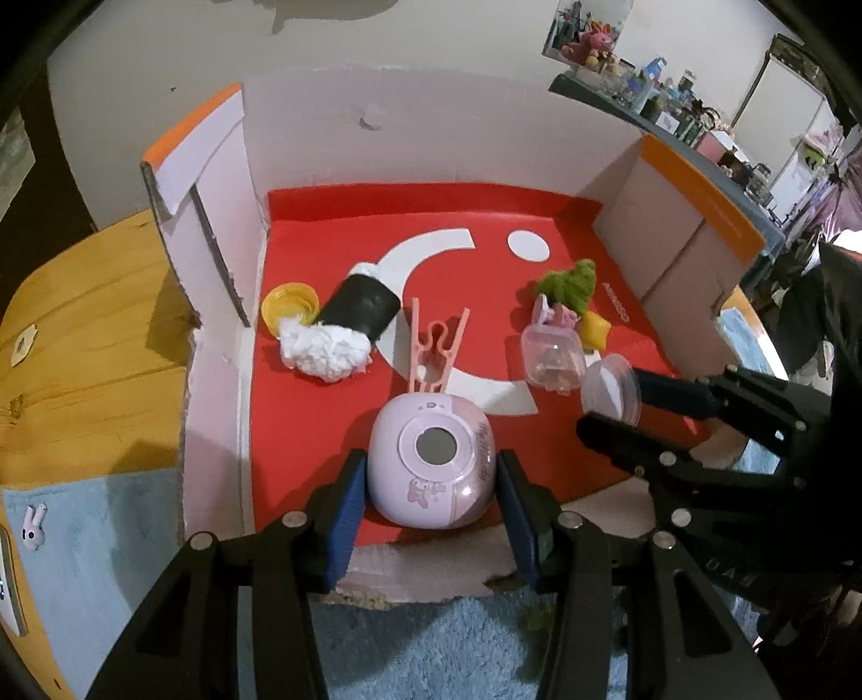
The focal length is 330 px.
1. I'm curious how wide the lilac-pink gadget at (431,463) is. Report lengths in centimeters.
To grasp the lilac-pink gadget at (431,463), the gripper must open about 4.2 centimeters.
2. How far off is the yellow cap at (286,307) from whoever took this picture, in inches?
Measured from the camera, the yellow cap at (286,307) is 6.0 inches away.
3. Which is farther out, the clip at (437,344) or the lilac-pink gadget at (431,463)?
For the clip at (437,344) versus the lilac-pink gadget at (431,463), the deeper object is the clip.
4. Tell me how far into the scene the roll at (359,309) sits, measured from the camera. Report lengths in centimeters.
From where the picture was taken, the roll at (359,309) is about 14.5 centimeters away.
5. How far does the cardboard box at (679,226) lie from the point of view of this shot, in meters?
In camera coordinates, the cardboard box at (679,226) has a depth of 0.163 meters.
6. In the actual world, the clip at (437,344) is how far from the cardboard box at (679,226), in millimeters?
The estimated distance from the cardboard box at (679,226) to the clip at (437,344) is 190 millimeters.
